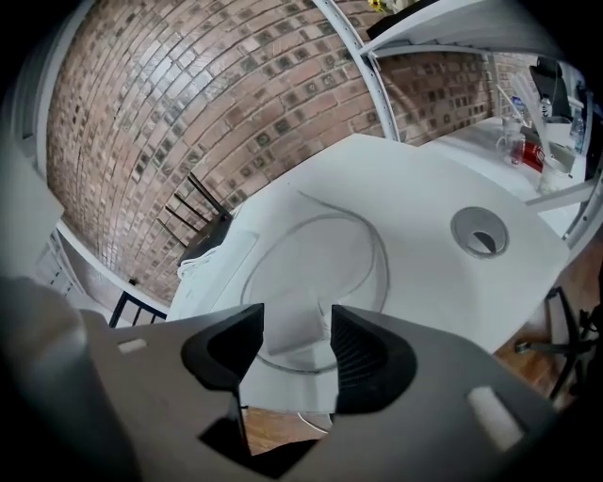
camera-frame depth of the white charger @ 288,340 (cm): 12.7
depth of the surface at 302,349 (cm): 11.4
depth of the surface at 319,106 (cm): 36.5
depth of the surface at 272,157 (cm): 47.1
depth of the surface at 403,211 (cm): 15.0
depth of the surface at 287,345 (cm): 12.3
